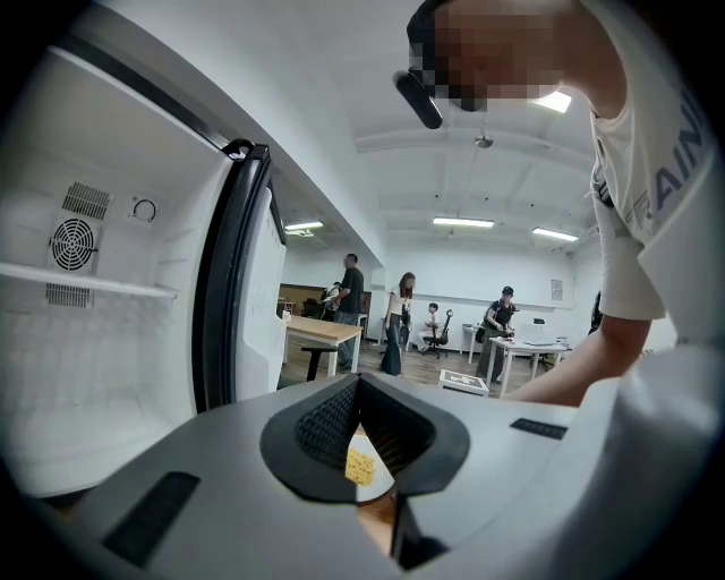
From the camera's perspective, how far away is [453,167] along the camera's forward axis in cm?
226.0

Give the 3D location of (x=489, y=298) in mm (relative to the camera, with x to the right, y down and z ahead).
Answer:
(3459, 190, 3860)

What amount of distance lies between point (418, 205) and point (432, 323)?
282.7 centimetres

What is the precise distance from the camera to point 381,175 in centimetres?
278.3

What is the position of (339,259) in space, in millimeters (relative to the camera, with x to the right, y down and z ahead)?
(-581, -947, 5081)

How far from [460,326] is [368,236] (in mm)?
3242

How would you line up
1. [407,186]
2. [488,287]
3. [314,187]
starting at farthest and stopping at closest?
[488,287] > [407,186] > [314,187]

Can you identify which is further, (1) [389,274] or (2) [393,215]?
(1) [389,274]

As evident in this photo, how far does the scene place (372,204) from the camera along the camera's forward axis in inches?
126.47

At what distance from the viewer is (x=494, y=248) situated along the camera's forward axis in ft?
12.89

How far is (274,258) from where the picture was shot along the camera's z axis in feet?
1.47

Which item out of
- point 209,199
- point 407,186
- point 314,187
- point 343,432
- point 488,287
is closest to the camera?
point 343,432

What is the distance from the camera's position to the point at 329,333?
5.005ft

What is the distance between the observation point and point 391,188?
3117 millimetres

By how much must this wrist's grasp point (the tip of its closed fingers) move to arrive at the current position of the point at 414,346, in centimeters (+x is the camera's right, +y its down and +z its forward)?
(143.3, 137.3, 410.2)

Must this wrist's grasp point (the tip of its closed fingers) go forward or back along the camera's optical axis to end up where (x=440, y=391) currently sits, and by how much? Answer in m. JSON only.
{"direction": "back", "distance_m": 0.034}

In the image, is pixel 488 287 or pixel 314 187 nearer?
pixel 314 187

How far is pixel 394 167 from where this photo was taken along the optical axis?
8.384 feet

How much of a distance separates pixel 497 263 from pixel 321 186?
4.75 meters

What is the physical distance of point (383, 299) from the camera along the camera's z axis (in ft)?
15.27

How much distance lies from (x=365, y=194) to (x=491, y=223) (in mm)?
2545

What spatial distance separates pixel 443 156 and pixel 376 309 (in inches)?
147.97

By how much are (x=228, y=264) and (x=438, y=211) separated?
431.8 centimetres

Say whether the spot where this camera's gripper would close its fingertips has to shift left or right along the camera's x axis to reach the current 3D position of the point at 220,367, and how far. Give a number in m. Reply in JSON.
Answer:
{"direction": "left", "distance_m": 0.178}

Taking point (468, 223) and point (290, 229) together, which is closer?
point (468, 223)

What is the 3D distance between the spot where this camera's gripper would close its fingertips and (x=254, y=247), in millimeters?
212

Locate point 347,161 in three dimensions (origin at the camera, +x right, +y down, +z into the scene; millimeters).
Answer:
(-161, -1853, 2090)
